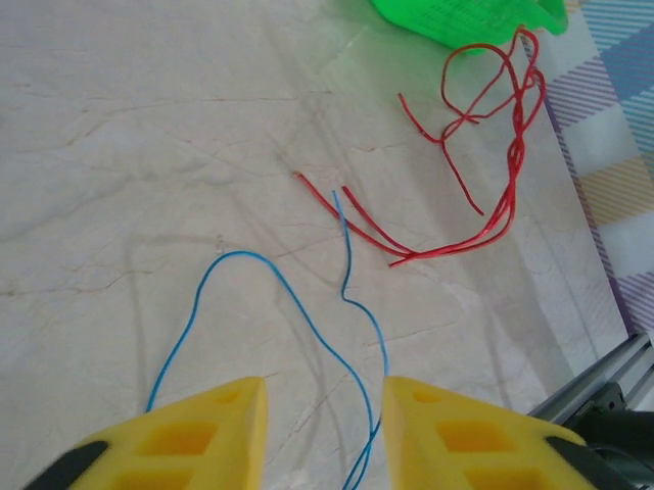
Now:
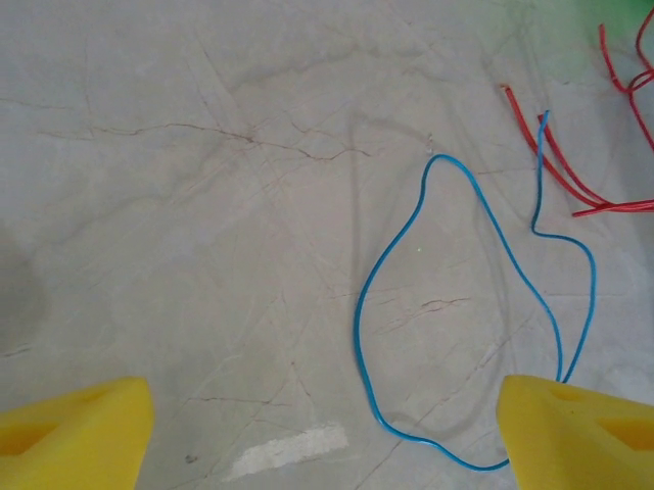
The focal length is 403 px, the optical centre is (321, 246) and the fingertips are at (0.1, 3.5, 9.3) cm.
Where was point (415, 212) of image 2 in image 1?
[194, 312]
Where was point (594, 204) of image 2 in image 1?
[403, 255]
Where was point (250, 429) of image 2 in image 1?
out of view
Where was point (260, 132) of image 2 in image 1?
[22, 283]
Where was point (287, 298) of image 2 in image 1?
[64, 428]
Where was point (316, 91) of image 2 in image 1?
[85, 229]
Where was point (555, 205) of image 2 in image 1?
[370, 262]
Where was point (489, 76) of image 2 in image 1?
[284, 165]
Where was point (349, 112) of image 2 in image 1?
[126, 239]
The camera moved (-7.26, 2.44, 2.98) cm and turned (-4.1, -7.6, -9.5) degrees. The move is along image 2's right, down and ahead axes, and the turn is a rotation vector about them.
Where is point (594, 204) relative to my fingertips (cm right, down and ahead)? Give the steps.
Match in image 1: (403, 255)
Lens distortion: small
Without the rotation = (403, 255) rotated by (4.1, 7.6, 9.5) degrees = (460, 244)
Shift in x = 460 − 594 = -134 px
Pixels from centre = 460 − 321 = 139 px
Depth = (focal length × move right − pixels from centre × move ahead) / shift = (403 × (-7.26) − 139 × 2.98) / (-134) = (-2925.78 − 414.22) / (-134) = -3340 / (-134) = 24.9 cm
Right of the camera ≈ 17.1 cm
Down from the camera ≈ -2.6 cm
Offset = (right, down, depth) − fingertips = (17.1, -2.6, 24.9) − (0.1, 3.5, 9.3) = (17.0, -6.1, 15.6) cm
Would the fingertips close on that exact spot? no
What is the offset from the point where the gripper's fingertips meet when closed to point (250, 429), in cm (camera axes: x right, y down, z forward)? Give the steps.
Match in image 1: out of view, so can't triangulate
Estimated depth ≈ 12.1 cm
Right of the camera = (x − centre x) × depth / focal length = (250 − 321) × 12.1 / 403 = -2.1 cm
Down from the camera = (y − centre y) × depth / focal length = (429 − 246) × 12.1 / 403 = 5.5 cm
Offset = (right, down, depth) − fingertips = (-2.1, 5.5, 12.1) − (0.1, 3.5, 9.3) = (-2.2, 2.0, 2.8) cm
Would the fingertips close on that exact spot? no
